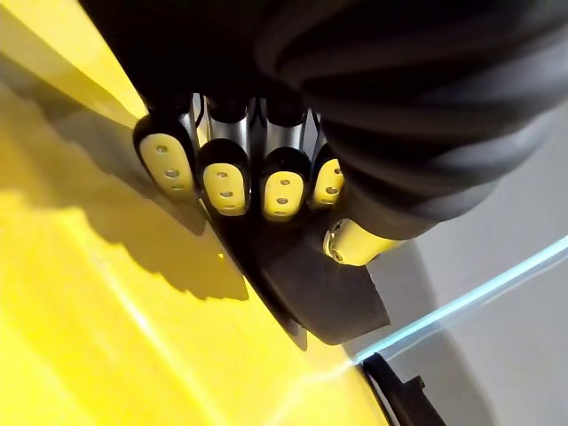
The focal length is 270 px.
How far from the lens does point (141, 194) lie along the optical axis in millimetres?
80

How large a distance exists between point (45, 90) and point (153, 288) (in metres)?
0.061

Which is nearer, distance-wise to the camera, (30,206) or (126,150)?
(30,206)

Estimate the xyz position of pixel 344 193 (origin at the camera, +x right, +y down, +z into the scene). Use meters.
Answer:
(0.016, -0.008, 0.077)

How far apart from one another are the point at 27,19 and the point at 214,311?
0.105 meters

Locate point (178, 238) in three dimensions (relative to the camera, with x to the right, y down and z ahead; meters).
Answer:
(-0.035, 0.005, 0.086)

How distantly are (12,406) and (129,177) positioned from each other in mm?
61

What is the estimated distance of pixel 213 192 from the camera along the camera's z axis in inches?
3.29

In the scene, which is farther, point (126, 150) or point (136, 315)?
point (126, 150)

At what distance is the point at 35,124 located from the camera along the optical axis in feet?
0.216

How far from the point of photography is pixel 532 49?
0.036 metres

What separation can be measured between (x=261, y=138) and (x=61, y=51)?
0.067 meters

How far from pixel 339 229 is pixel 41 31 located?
111 millimetres

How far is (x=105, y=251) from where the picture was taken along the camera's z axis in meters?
0.064

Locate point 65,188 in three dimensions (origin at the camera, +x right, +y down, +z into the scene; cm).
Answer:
(-5.3, -0.8, 6.4)

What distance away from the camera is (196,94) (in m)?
0.069

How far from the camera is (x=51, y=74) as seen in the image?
0.076m

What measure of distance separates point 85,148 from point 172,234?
3.2cm

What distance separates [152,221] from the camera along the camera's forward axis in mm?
79

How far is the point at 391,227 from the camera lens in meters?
0.079
